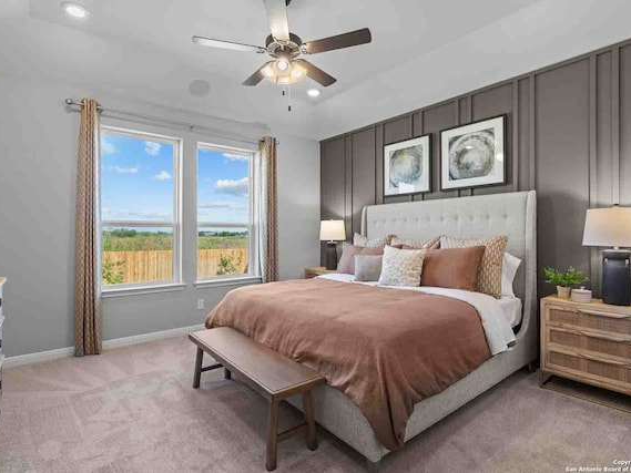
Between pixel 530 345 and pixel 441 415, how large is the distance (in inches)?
56.7

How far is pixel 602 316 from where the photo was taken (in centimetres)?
245

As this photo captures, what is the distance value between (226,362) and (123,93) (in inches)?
122

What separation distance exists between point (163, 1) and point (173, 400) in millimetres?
3000

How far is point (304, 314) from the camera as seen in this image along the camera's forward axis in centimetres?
224

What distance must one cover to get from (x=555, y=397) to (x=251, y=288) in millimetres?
2452

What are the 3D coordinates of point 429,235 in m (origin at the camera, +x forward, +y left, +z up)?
(3.84, -1.25, 0.01)

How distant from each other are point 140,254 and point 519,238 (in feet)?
13.0

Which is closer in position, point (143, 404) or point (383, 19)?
point (143, 404)

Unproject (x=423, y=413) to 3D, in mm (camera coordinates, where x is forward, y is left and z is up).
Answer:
(1920, -590, -978)

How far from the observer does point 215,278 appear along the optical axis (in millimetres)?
4500

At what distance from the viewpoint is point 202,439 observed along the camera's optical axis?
2009 mm

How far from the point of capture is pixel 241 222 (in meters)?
4.74

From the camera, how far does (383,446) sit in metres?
1.70

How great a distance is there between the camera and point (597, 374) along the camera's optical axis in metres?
2.49

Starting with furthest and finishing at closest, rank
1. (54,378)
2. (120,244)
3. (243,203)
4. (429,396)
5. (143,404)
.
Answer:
(243,203) > (120,244) > (54,378) > (143,404) > (429,396)

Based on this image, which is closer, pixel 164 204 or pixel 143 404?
pixel 143 404

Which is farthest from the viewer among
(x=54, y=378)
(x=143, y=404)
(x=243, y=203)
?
(x=243, y=203)

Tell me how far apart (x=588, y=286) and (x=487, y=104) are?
6.28 ft

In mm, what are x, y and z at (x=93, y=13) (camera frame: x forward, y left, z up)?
(2746, 1796, 1802)

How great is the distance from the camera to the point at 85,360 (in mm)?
3228

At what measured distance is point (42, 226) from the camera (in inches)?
126
